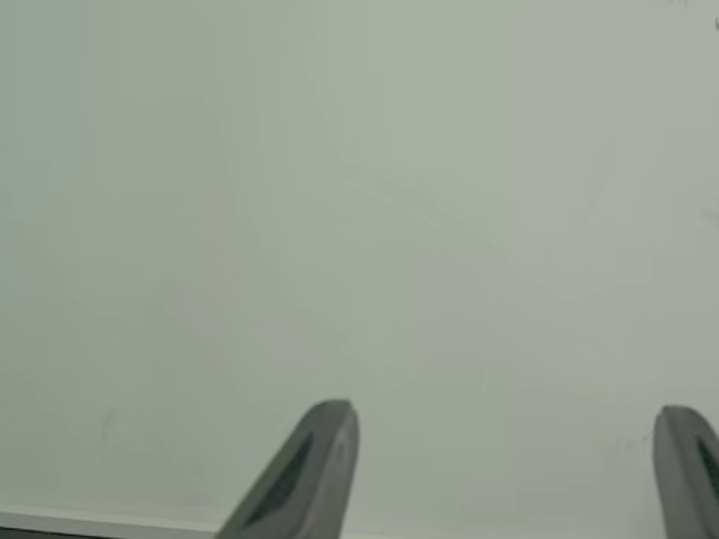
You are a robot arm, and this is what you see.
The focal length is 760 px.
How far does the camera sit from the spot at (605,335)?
0.692 m
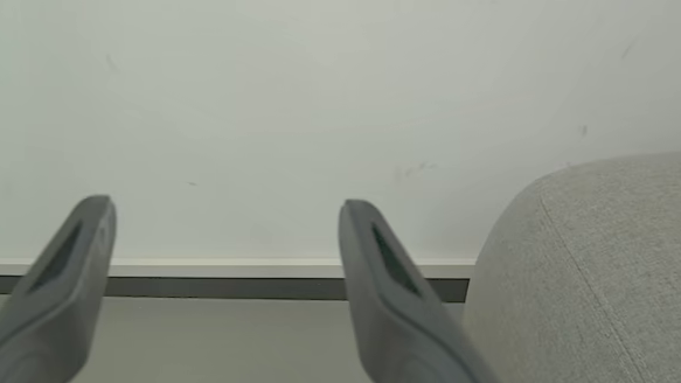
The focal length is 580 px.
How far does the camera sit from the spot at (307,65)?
0.680 m
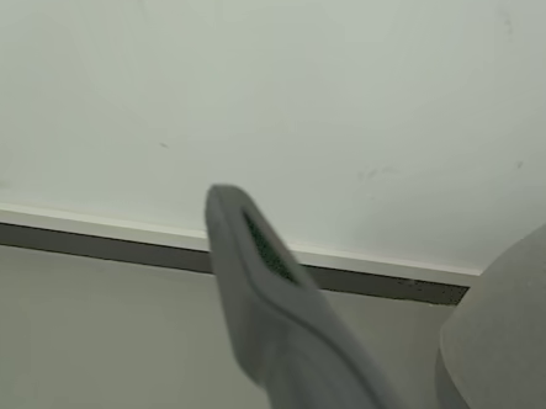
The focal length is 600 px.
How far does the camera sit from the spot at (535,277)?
0.699 m
